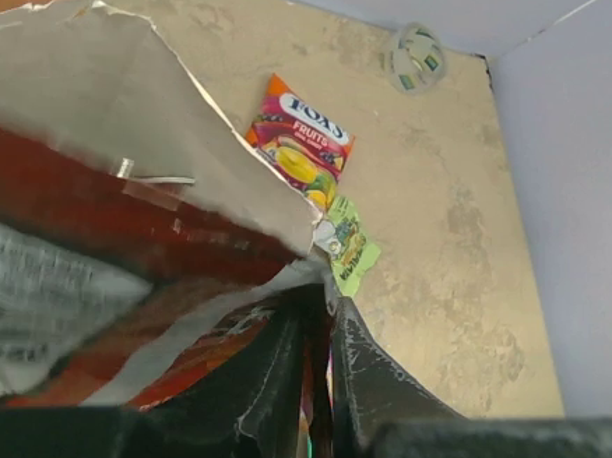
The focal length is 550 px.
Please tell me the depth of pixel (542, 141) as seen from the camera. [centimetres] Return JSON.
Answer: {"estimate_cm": 90.4}
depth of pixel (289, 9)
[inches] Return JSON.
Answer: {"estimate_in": 28.1}
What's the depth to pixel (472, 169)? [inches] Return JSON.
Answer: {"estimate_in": 33.3}
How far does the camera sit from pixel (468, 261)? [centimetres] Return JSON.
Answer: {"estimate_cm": 78.4}
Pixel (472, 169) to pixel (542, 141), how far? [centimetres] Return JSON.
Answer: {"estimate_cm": 16.3}
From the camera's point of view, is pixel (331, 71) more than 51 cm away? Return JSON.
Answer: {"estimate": true}
